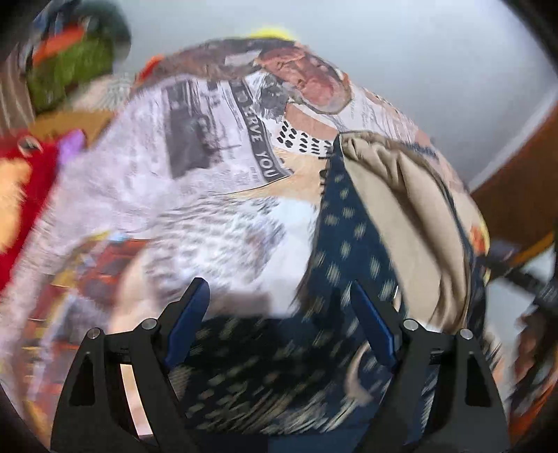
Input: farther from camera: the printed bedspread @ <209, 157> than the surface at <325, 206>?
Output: yes
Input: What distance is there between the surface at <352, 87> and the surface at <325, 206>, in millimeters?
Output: 356 millimeters
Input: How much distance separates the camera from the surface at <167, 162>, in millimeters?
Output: 231 millimeters
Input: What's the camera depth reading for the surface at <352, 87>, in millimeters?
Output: 377 millimeters
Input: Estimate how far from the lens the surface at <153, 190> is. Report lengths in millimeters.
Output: 214 millimeters
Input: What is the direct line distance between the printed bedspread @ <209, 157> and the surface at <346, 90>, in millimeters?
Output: 322 millimeters
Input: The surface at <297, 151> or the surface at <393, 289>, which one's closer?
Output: the surface at <393, 289>
